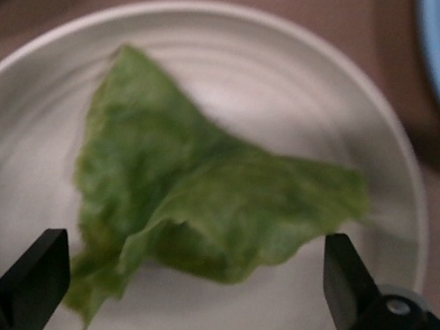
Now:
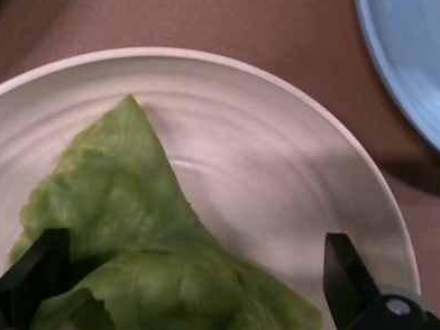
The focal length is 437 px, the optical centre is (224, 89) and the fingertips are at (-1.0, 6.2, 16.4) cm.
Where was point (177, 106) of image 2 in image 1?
[219, 59]
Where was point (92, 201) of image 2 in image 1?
[130, 152]
